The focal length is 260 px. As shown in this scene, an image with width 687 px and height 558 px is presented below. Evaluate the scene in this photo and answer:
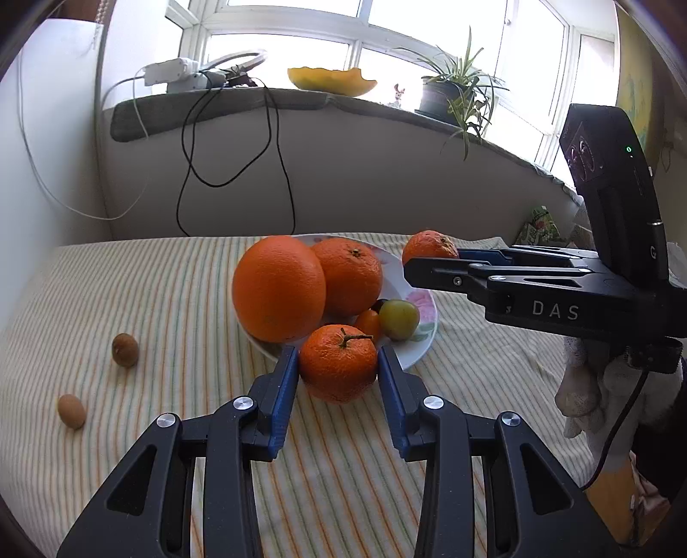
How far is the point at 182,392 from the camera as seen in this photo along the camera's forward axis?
0.157 metres

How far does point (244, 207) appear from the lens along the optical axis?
48.8 centimetres

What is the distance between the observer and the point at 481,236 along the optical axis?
72.0 cm

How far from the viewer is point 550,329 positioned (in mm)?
78

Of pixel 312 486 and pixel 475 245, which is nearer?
pixel 312 486

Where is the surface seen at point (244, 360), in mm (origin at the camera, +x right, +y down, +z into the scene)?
(-73, 58, 192)

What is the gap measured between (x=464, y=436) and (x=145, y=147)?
565 mm

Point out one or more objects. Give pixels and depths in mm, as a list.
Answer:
- floral plate (418, 347): 194 mm
- stemmed mandarin (338, 363): 105 mm

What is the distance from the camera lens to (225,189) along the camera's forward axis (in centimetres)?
45.1

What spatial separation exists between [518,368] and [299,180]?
0.477 m

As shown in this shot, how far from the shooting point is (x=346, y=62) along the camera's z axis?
895 millimetres

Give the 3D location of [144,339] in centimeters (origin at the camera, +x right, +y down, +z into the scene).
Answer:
(-16.7, 4.6, 18.0)

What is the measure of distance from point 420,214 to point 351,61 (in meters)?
0.915

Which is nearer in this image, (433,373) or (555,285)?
(555,285)

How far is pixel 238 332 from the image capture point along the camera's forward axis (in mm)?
211

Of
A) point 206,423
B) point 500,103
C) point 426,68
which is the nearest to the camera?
point 206,423

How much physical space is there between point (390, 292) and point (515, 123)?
188.2 centimetres

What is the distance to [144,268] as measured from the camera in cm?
24.2
